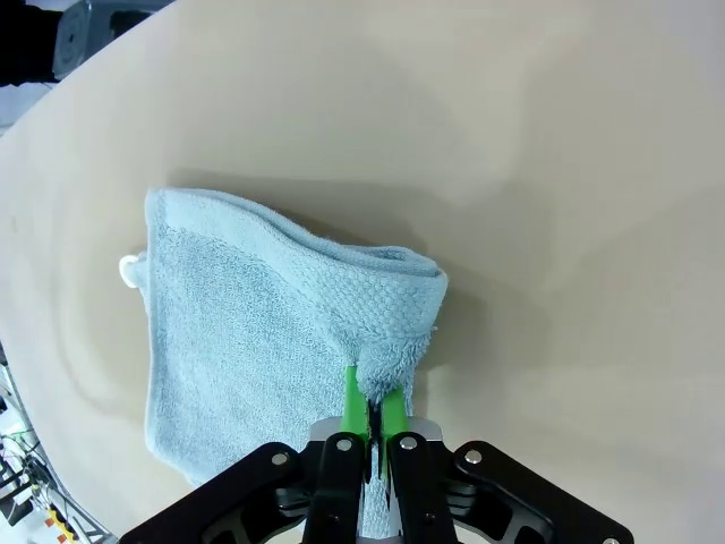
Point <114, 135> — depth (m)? Point <114, 135> sits about 0.211 m away.
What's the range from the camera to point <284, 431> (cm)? Approximately 19.4 cm.
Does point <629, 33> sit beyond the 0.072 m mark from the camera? Yep
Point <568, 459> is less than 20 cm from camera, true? Yep
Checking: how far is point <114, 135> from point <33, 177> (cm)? ~16.0 cm
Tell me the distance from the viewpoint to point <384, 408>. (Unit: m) The camera is 0.133 m from point <384, 408>.
